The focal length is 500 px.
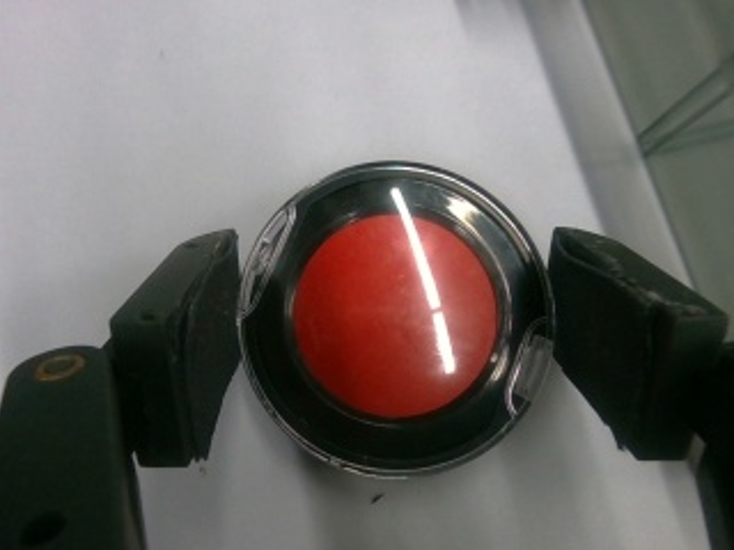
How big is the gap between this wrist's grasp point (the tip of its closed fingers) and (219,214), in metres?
0.045

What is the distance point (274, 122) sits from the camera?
117 mm

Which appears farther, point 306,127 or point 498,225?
point 306,127

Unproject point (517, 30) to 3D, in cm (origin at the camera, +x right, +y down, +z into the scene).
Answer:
(3.7, -6.0, 12.3)

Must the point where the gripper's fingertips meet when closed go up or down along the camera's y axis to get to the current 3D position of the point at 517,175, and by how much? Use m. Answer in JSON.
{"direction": "up", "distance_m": 0.030}

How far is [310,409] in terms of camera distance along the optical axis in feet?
0.287

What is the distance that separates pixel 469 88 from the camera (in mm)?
120

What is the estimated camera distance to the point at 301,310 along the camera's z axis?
90 mm

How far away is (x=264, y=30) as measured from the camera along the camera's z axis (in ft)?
0.400

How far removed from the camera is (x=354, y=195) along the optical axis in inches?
3.66

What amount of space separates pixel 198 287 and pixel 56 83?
83 mm

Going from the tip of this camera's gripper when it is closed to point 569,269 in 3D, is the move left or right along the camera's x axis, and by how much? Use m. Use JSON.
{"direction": "right", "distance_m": 0.028}

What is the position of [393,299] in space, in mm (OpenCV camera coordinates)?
(5, 4, 89)

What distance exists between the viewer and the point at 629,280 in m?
0.073

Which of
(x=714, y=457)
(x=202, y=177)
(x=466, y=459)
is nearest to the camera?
(x=714, y=457)

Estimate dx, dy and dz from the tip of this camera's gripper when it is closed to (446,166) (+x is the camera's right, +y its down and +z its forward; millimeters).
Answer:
(12, -32, 3)

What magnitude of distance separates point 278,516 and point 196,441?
40 millimetres

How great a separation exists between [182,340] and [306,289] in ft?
0.091

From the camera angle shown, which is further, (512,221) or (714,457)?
(512,221)

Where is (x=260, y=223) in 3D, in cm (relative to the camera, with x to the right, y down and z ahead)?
(-2.4, -1.2, 11.2)

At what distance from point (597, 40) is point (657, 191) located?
4.0cm

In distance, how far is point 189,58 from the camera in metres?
0.120

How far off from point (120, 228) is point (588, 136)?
111 mm

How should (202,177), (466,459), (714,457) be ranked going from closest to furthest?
(714,457), (466,459), (202,177)

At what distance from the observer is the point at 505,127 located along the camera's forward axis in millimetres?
118

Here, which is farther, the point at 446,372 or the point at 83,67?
the point at 83,67

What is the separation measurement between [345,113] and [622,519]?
0.348 feet
